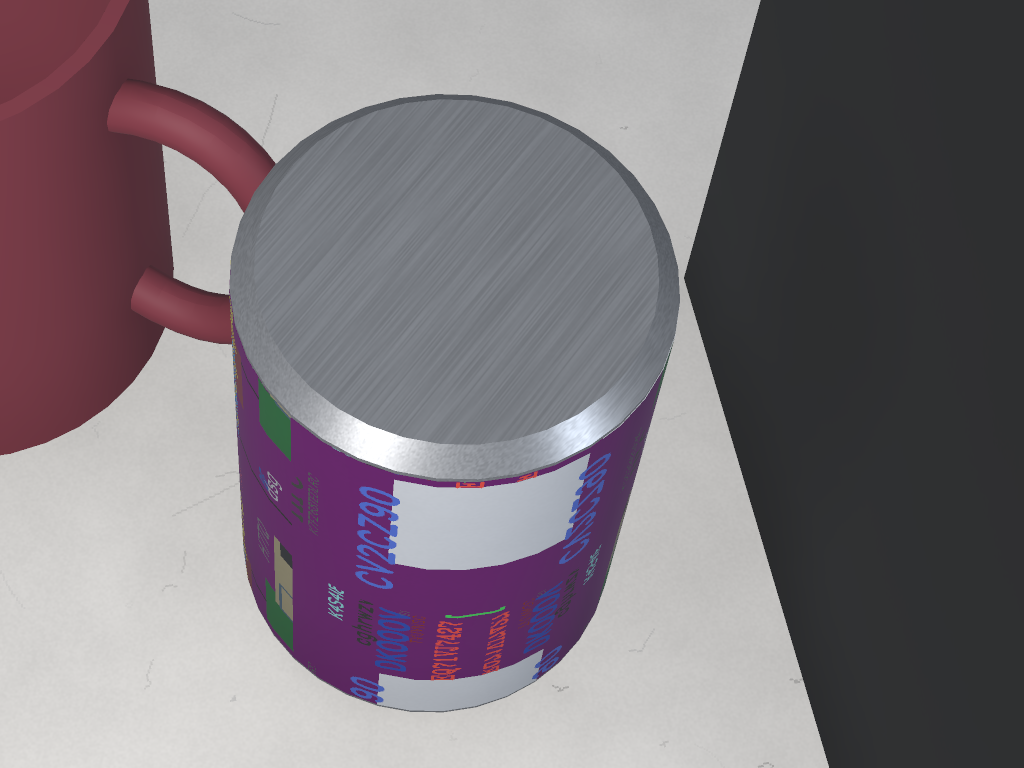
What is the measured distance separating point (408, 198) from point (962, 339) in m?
0.094

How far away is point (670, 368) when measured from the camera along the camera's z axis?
49.3 cm

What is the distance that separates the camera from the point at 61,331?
441 millimetres

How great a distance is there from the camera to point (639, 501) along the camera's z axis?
1.565ft

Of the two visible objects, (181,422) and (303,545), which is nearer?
(303,545)

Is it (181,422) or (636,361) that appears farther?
(181,422)

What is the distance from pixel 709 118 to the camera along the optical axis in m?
0.526

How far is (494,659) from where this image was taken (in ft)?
1.404

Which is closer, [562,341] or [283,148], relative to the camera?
[562,341]

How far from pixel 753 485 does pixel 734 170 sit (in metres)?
0.067

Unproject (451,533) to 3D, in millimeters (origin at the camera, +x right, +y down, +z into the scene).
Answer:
(-10, 24, 375)

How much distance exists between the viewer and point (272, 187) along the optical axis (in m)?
0.377

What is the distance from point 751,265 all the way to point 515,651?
0.295 ft

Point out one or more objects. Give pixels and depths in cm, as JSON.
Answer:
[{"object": "mug", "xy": [95, 210], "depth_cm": 41.9}]

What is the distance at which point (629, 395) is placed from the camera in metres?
0.366

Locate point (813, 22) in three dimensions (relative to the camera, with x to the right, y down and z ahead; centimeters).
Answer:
(5.2, -6.2, 39.2)

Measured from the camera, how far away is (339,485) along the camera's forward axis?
1.213 feet

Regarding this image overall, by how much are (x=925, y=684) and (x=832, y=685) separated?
5.4cm
